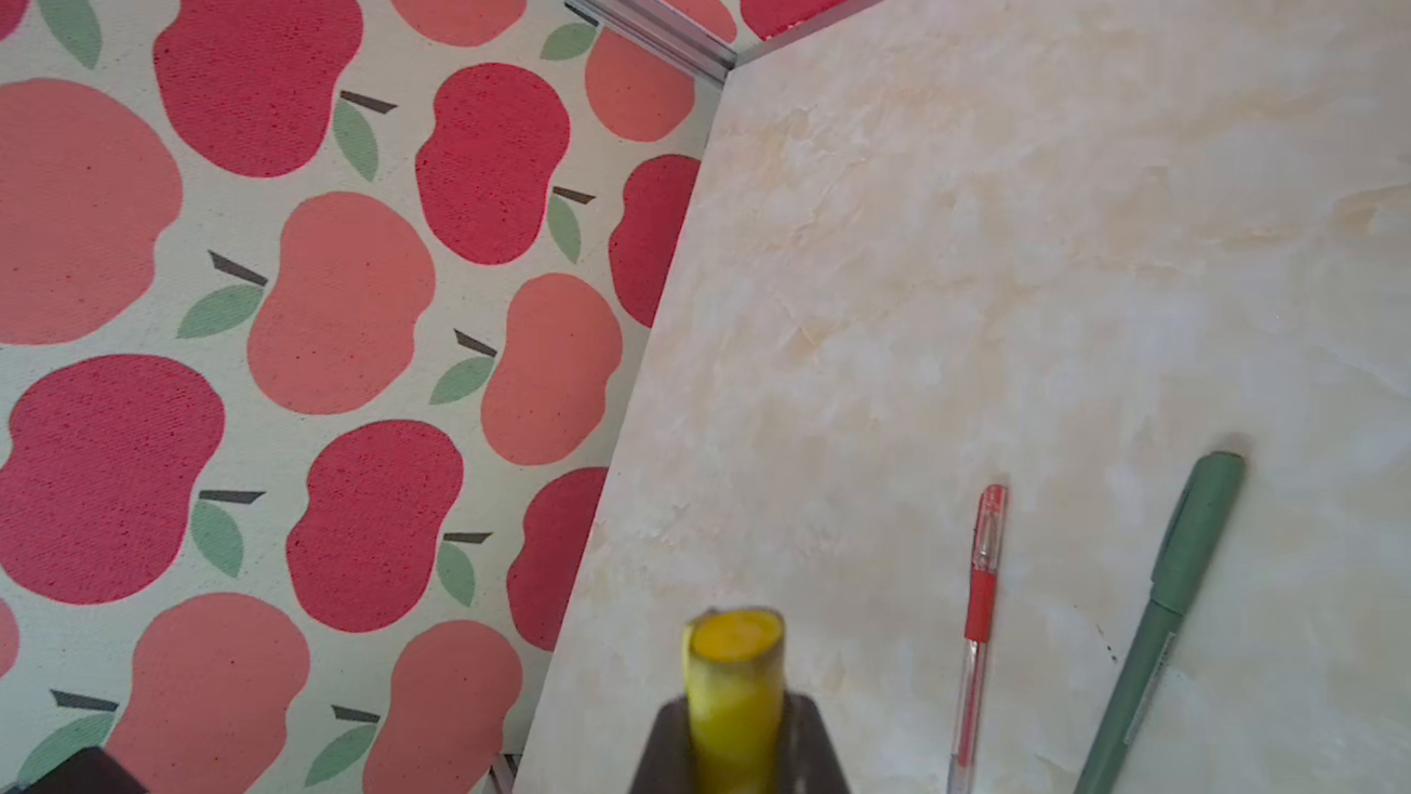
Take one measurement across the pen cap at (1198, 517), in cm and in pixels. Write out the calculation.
Physical size ≈ 5.8 cm
Opposite edges: (1163, 606), (1225, 453)
Apparent size = √((1225 − 1163)² + (606 − 453)²) = 165 px
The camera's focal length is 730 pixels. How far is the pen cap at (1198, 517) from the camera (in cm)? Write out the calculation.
Depth = focal length × physical size ÷ apparent size = 730 × 5.8 ÷ 165 = 25.7 cm
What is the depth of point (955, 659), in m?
0.345
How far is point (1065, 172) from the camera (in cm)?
37.8
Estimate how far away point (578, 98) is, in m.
0.758
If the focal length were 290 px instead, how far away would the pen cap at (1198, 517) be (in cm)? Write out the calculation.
Depth = focal length × physical size ÷ apparent size = 290 × 5.8 ÷ 165 = 10.2 cm
